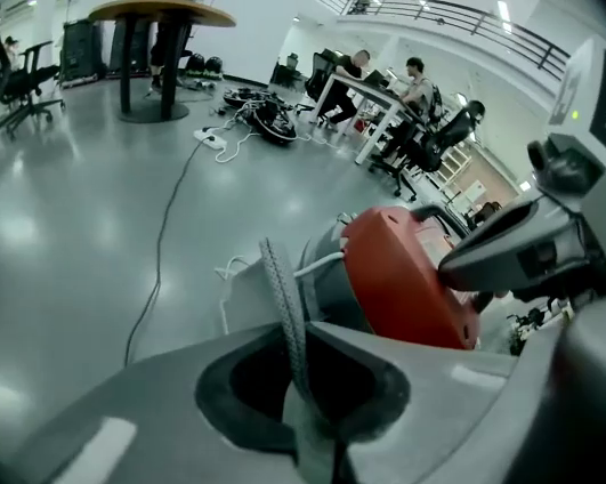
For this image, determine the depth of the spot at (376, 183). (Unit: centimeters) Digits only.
154.6
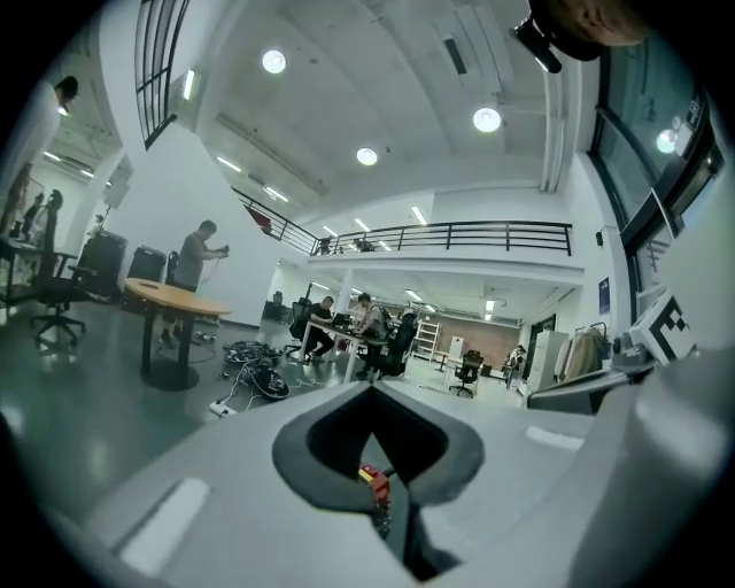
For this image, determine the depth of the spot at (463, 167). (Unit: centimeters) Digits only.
362.1
